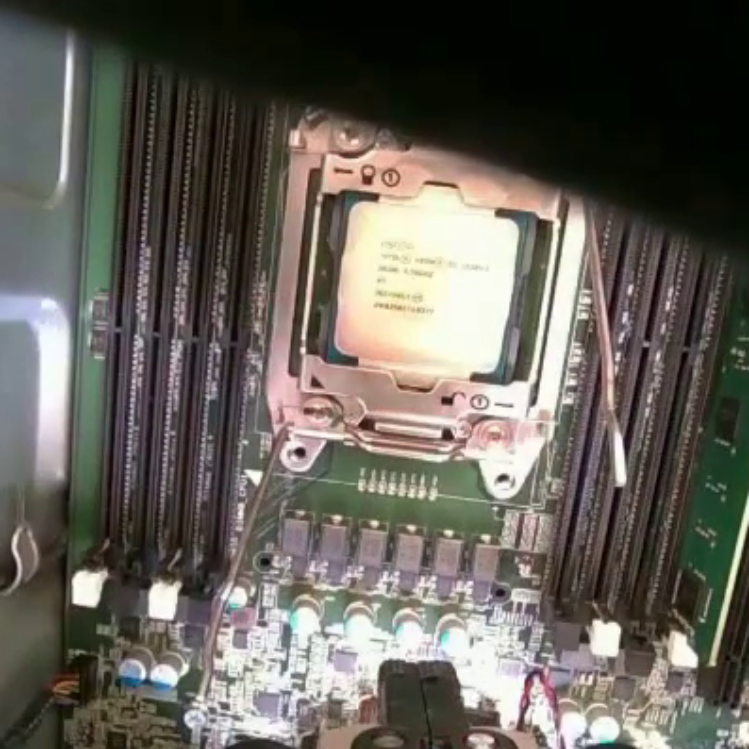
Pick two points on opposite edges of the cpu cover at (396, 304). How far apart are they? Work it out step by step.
True size ≈ 7.7 cm
Edge pixels: (279, 288), (575, 329)
Size in pixels = √((575 − 279)² + (329 − 288)²) = 299 px
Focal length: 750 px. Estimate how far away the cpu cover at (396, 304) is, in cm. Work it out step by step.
Distance from the camera = focal length × true size / size in pixels = 750 × 7.7 / 299 = 19.3 cm
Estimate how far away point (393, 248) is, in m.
0.18
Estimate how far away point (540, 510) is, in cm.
20.2
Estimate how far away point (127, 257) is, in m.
0.19
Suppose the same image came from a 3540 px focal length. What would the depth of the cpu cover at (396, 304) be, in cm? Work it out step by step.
Distance from the camera = focal length × true size / size in pixels = 3540 × 7.7 / 299 = 91.2 cm
